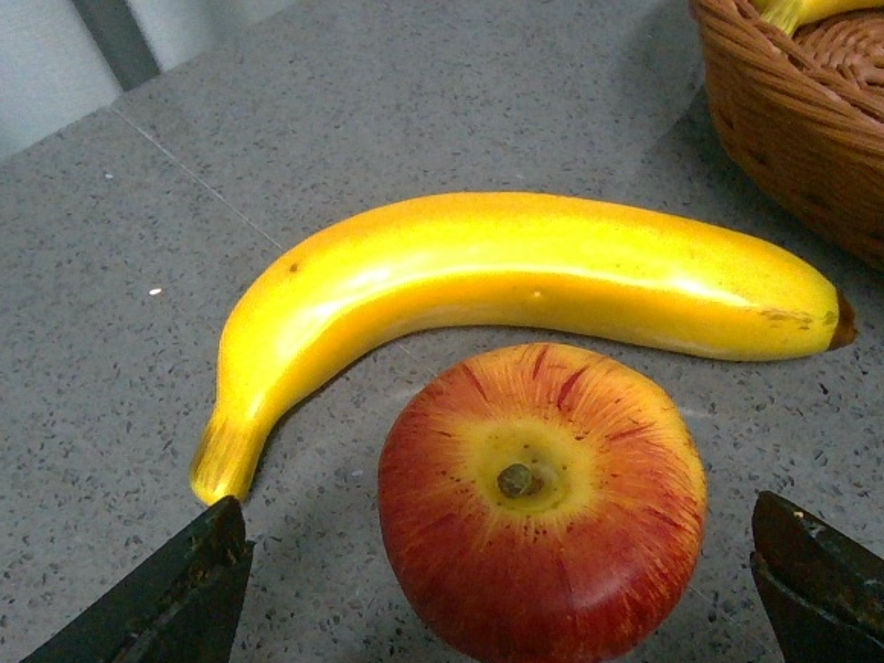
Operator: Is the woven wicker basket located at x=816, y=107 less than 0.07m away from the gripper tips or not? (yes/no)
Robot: no
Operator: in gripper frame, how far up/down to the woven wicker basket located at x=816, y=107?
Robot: Move 0.051m up.
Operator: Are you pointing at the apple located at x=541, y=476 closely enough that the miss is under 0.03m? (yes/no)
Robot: yes
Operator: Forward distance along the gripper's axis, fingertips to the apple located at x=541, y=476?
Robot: 0.013m more.
